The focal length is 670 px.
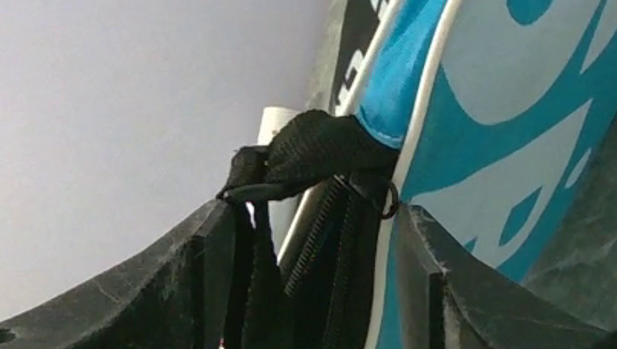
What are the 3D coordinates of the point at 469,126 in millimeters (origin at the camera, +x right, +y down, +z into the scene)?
(43, -13, 173)

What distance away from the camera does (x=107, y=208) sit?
2.963 feet

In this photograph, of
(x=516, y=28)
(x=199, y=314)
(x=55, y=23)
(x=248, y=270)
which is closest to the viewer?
(x=199, y=314)

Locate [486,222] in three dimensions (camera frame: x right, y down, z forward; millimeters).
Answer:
(58, 16, 214)

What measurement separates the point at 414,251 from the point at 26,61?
85.0 cm

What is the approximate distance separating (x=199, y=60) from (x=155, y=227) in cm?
23.6

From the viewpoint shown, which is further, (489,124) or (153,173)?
(153,173)

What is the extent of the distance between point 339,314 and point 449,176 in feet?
0.15

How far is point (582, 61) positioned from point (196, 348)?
0.16m

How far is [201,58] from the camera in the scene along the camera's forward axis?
91.7cm

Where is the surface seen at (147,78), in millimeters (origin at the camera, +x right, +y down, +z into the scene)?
(-216, -130, 900)

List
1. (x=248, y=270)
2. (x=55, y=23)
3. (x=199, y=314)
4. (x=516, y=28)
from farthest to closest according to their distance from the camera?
(x=55, y=23)
(x=516, y=28)
(x=248, y=270)
(x=199, y=314)

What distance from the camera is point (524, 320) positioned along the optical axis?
8.0cm

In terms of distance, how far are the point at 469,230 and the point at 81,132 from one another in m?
0.77

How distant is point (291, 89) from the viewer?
3.134ft

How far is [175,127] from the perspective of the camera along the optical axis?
3.006 feet

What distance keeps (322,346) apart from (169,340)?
0.07m

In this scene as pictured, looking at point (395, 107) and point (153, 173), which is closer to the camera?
point (395, 107)

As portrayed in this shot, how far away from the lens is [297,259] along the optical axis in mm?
157

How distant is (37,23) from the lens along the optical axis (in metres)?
0.86

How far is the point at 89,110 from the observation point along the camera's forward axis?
0.89 meters

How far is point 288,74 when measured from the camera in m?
0.95

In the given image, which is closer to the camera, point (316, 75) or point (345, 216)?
point (345, 216)
